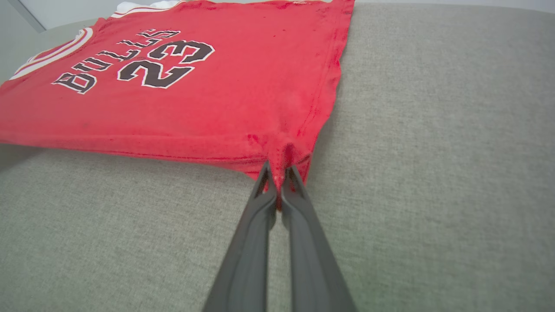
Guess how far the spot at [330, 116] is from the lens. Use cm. 17
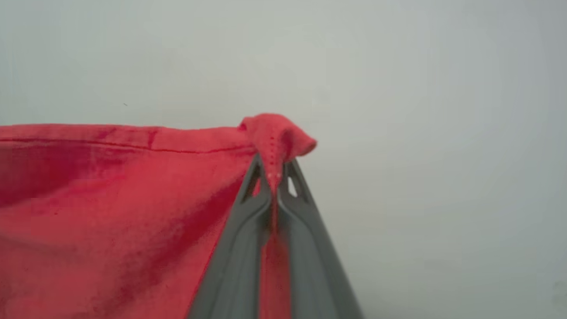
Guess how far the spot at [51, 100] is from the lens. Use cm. 69
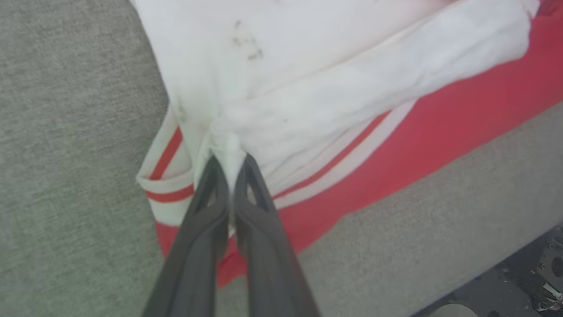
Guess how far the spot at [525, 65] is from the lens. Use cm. 16
